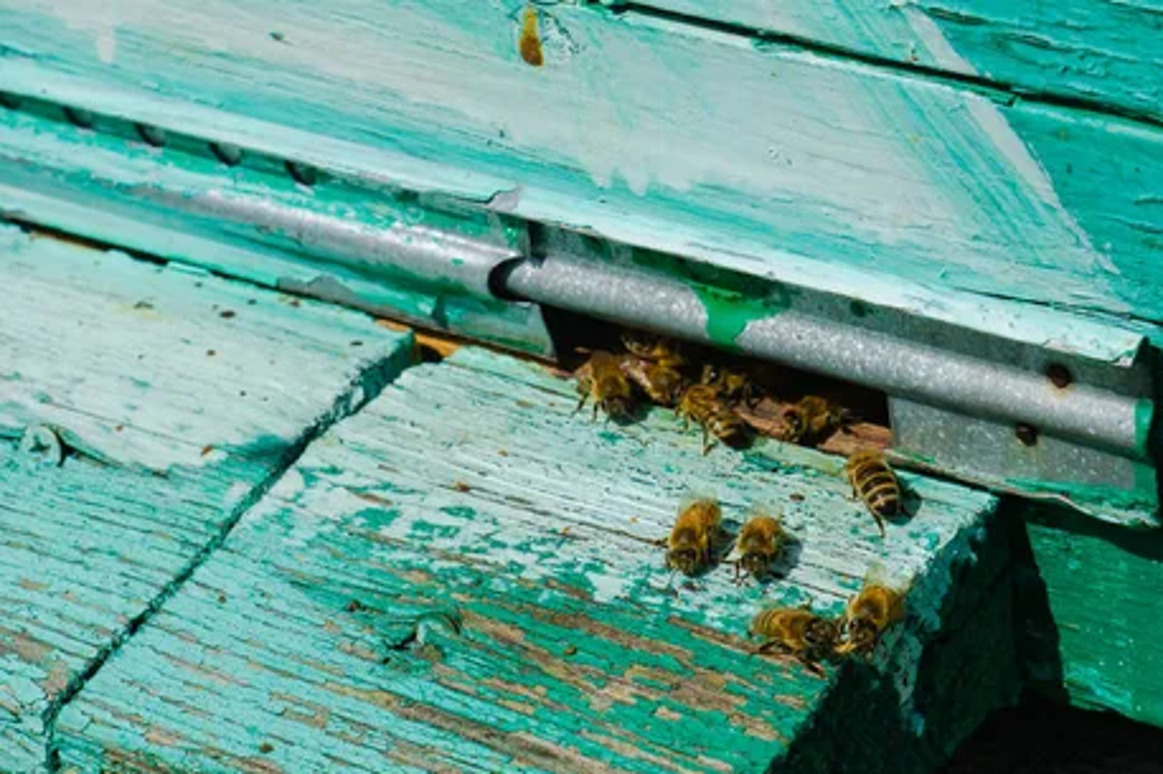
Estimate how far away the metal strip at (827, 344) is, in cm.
62.1
